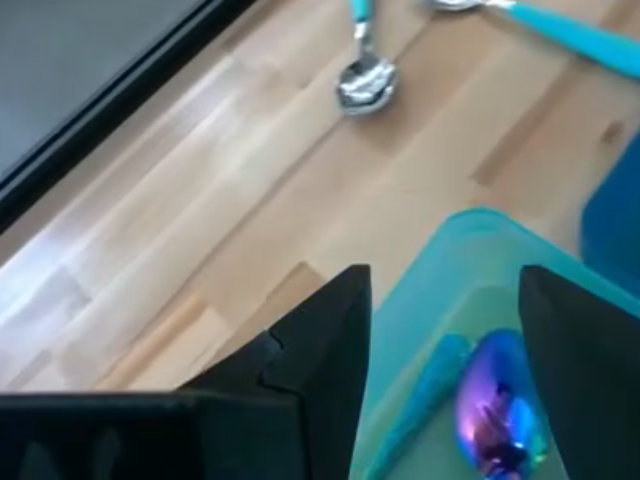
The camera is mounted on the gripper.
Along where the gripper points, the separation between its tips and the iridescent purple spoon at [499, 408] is 7.7 cm.
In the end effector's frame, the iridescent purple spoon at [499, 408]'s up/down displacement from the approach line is 10.2 cm down.
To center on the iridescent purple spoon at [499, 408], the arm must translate right.
